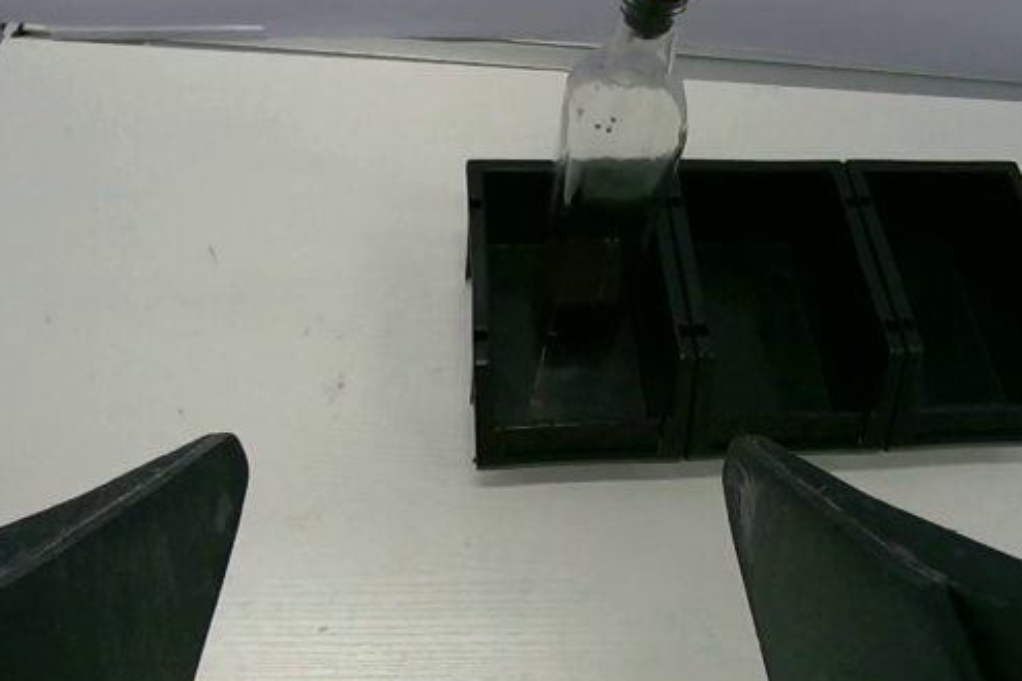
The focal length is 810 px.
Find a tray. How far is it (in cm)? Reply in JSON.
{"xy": [793, 427], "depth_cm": 46.5}
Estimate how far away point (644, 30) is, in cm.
32.9
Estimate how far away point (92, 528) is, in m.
0.097
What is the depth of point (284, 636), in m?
0.429
